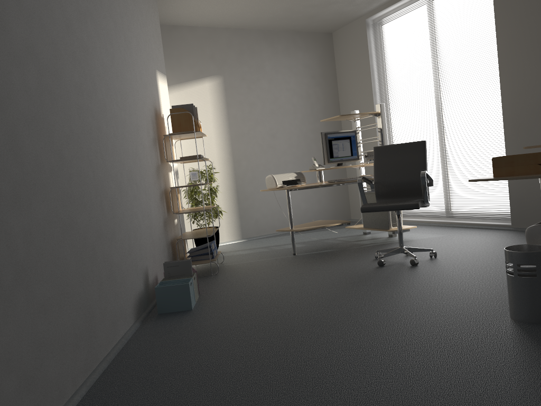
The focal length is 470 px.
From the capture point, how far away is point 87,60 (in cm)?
277

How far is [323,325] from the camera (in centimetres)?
269

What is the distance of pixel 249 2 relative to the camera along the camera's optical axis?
570cm

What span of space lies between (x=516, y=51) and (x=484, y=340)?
12.1 feet

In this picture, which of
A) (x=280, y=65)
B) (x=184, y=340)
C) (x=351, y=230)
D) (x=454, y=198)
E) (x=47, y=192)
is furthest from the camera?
(x=280, y=65)

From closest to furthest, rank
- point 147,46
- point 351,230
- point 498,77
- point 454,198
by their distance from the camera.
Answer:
1. point 147,46
2. point 498,77
3. point 454,198
4. point 351,230

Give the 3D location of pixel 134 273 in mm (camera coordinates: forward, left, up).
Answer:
(3229, 934, -482)

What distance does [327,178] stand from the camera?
24.1 feet

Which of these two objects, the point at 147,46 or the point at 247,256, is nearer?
the point at 147,46

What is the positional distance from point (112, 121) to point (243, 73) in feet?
12.6

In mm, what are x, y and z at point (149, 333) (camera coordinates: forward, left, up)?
(2906, 749, -811)

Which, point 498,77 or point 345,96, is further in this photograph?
point 345,96

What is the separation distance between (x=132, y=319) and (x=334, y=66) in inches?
219

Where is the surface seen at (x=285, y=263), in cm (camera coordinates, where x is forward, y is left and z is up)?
(468, -15, -60)

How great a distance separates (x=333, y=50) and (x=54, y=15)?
222 inches

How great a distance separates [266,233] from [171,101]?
7.45ft

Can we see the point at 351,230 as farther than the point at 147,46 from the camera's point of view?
Yes

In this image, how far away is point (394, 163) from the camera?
4.36 meters

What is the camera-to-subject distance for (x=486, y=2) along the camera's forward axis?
5.20 m

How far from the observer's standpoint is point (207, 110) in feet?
21.0

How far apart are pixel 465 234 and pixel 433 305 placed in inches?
102

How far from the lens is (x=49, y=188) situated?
81.9 inches

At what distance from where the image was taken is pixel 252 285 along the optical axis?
3.89m
